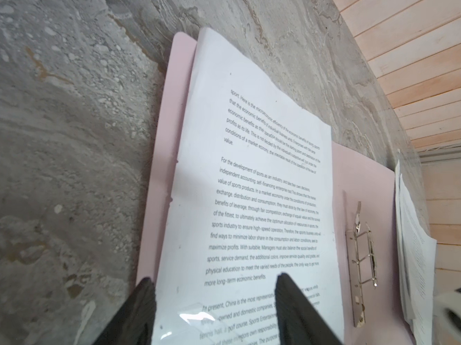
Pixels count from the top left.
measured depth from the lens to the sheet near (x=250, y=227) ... 165 millimeters.
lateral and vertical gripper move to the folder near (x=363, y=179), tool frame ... Right by 227 millimeters, then down by 99 millimeters.
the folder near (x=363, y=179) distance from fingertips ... 340 millimeters.
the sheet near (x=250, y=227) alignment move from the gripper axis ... Right by 27 millimeters, then down by 29 millimeters.
